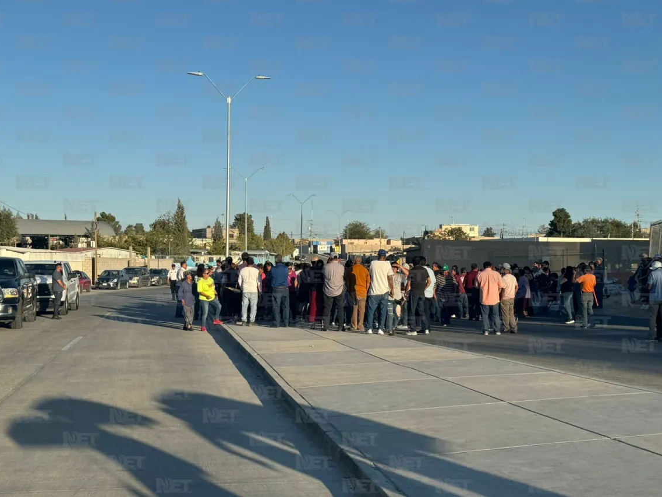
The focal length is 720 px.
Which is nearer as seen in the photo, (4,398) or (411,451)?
(411,451)

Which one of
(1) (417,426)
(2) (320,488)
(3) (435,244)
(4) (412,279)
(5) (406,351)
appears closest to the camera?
(2) (320,488)

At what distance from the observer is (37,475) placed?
248 inches

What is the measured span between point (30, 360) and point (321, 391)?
6738mm

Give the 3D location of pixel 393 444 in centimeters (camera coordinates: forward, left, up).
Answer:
(673, -59, -183)

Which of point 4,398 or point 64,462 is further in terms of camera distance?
point 4,398

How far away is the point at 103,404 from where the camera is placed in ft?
30.7

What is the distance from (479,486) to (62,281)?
20.4 meters

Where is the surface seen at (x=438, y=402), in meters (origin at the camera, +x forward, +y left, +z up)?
(8.52, -1.27, -1.82)

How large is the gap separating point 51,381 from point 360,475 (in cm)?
686

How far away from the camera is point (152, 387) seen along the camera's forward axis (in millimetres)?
10710

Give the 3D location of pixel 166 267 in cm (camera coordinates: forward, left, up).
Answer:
(7914, 1798, -211)

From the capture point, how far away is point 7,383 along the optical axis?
10937 mm

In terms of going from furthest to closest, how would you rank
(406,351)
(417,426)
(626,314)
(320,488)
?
1. (626,314)
2. (406,351)
3. (417,426)
4. (320,488)

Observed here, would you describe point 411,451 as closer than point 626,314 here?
Yes

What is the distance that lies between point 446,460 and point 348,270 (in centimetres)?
1228

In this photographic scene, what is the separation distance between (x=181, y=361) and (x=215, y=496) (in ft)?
26.3

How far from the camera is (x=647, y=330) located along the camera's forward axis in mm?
18433

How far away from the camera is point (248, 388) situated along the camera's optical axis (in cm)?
1061

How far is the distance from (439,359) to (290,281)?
29.3 feet

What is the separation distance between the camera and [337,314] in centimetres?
1837

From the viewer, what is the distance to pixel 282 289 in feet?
60.9

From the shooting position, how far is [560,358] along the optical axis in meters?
12.9
